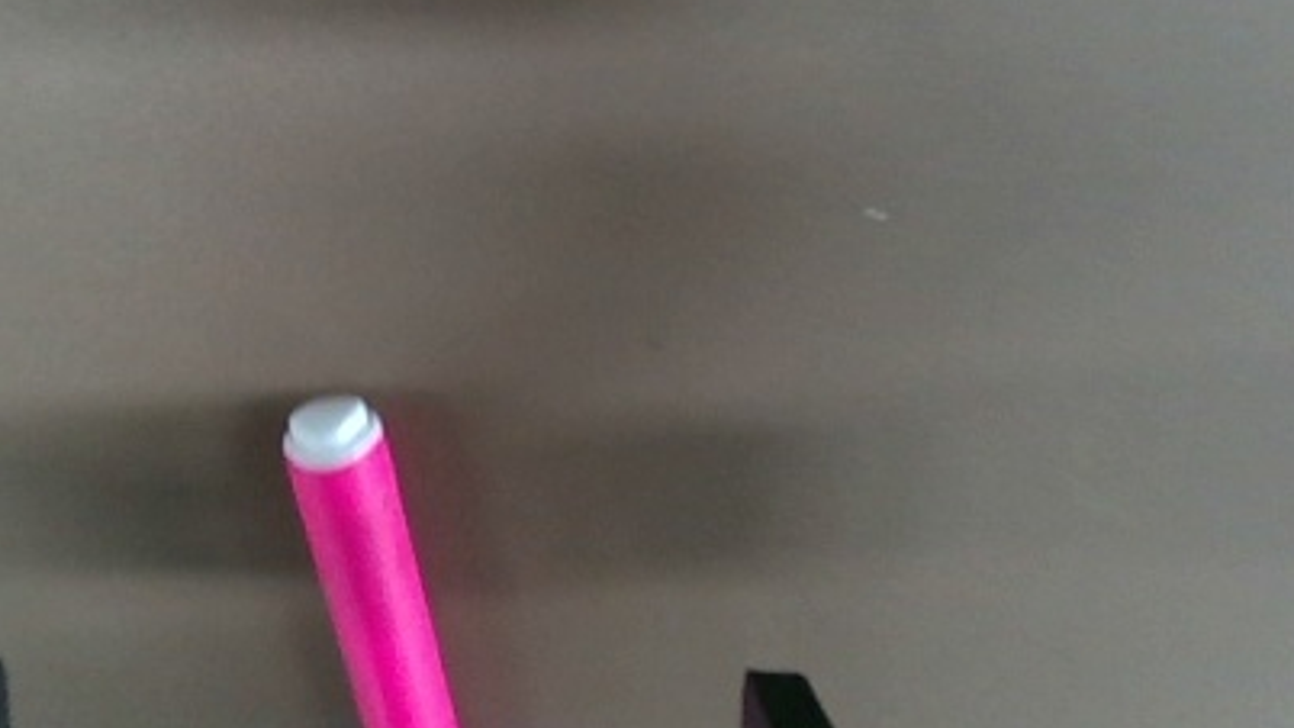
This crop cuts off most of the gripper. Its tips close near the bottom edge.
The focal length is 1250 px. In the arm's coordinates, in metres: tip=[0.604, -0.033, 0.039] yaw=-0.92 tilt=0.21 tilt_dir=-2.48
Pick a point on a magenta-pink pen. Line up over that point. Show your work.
Magenta-pink pen: pixel (342, 471)
Where the gripper would land: (396, 557)
Error right in the picture: about -0.008 m
Error up in the picture: about 0.016 m
Picture right, in the arm's axes = (cos(yaw), sin(yaw)) = (cos(-0.92), sin(-0.92)) = (0.606, -0.796)
Picture up, in the arm's axes = (-sin(yaw), cos(yaw)) = (0.796, 0.606)
Move = error right * picture right + error up * picture up = -0.008 * (0.606, -0.796) + 0.016 * (0.796, 0.606) = (0.008, 0.016) m
New position = tip + move = (0.604, -0.033) + (0.008, 0.016) = (0.612, -0.017) m
Length of the move = sqrt(0.008^2 + 0.016^2) = 0.018 m
Lined up to begin with (within 0.02 m)? 0.018 < 0.02, so yes
